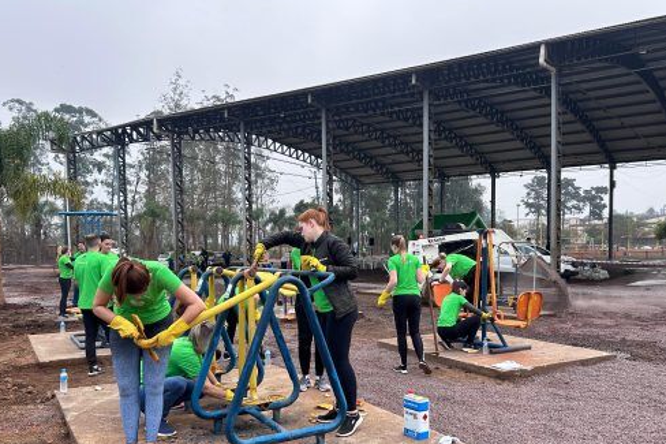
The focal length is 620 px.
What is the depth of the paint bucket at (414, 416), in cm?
427.7
